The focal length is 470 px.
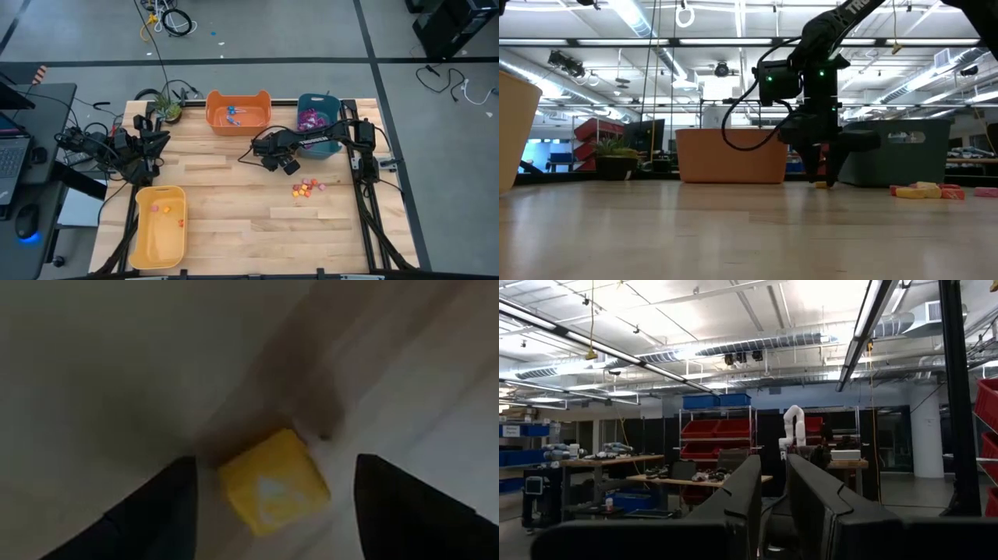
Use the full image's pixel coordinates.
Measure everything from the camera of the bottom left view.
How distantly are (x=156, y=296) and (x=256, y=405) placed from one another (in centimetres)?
3.4

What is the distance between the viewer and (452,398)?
0.12 metres

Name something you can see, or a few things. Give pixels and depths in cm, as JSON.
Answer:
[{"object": "small yellow candy", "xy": [271, 483], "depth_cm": 10.7}]

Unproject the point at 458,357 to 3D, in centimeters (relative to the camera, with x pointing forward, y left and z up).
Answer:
(10.9, -4.8, 1.4)

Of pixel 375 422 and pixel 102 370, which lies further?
pixel 375 422

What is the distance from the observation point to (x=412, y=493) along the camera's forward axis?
0.08 meters

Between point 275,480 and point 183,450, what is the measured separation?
2.2cm

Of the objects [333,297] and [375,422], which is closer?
[333,297]

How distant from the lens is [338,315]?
0.317 ft

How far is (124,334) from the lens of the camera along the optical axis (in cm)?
8.9

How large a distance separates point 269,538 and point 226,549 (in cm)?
1.2

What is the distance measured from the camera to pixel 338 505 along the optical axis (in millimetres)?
128

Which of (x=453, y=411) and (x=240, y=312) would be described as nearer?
(x=240, y=312)

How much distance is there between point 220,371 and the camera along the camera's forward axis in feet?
0.32

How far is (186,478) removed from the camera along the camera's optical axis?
0.296ft

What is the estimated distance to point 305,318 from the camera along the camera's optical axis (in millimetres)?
95

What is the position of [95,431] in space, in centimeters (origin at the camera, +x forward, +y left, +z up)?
(10.0, 3.4, -0.2)

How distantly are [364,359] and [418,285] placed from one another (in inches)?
0.75
